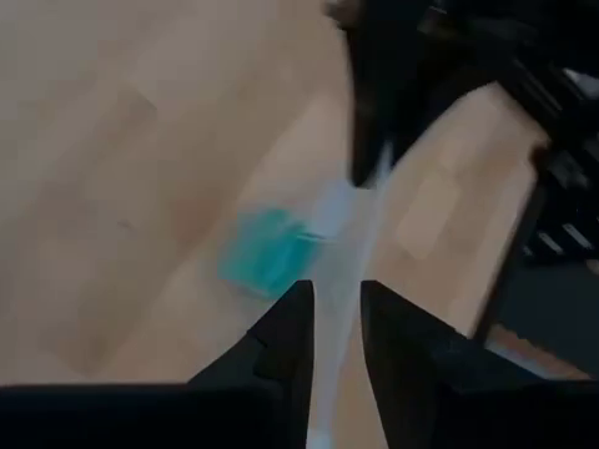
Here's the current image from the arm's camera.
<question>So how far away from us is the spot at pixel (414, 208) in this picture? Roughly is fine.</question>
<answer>15 inches</answer>
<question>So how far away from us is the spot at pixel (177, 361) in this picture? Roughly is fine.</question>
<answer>11 inches</answer>
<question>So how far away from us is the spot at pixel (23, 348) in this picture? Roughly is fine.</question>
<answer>9 inches</answer>
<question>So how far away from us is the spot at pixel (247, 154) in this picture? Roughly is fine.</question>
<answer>13 inches</answer>
